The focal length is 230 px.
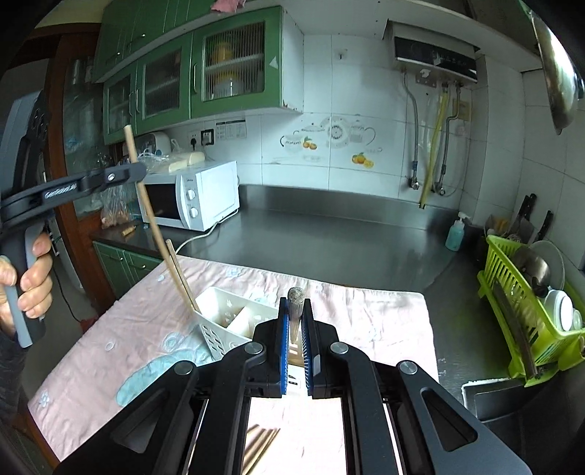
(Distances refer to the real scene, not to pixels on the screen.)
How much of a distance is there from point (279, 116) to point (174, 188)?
0.562 m

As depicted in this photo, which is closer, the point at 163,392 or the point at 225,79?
the point at 163,392

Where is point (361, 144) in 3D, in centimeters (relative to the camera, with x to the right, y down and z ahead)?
(30.6, -45.4, 87.7)

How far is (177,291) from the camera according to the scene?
1.774ft

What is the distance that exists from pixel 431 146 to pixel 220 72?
0.910 metres

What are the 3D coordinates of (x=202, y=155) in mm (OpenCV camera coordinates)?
(-460, -479, 1021)

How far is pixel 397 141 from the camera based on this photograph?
816 mm

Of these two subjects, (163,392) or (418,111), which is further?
(418,111)

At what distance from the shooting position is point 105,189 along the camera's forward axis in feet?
0.466

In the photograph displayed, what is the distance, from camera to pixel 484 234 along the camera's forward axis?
68.4cm

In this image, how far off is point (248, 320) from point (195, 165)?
857 millimetres

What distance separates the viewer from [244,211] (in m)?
1.091

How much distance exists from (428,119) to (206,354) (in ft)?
3.683

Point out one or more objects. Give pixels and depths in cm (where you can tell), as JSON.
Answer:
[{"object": "wooden chopstick", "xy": [295, 303], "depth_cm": 10.3}, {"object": "steel counter", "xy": [328, 241], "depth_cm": 81.9}, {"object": "holder", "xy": [227, 322]}, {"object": "green dish rack", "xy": [526, 322]}, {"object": "white microwave", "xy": [194, 197], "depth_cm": 79.7}]

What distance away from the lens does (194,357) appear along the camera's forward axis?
0.374 meters

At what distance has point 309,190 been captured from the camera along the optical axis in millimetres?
1026

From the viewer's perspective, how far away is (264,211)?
3.591 feet

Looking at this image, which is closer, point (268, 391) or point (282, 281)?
point (268, 391)
